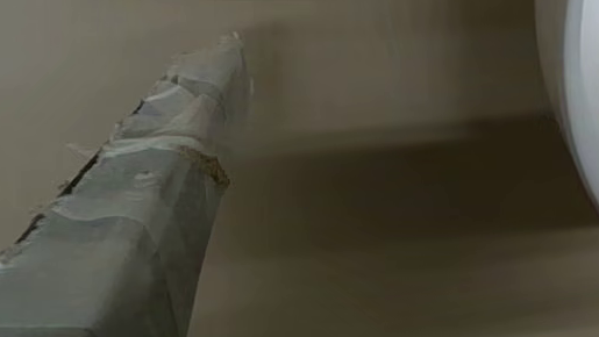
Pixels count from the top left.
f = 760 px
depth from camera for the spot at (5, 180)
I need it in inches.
About 6.8 in

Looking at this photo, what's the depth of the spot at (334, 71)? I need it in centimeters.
About 16.1 cm

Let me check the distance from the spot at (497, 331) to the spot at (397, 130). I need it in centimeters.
About 6.5 cm

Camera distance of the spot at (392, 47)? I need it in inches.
About 6.2 in

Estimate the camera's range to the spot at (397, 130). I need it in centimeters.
About 16.8 cm

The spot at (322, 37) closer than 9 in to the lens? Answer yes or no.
Yes

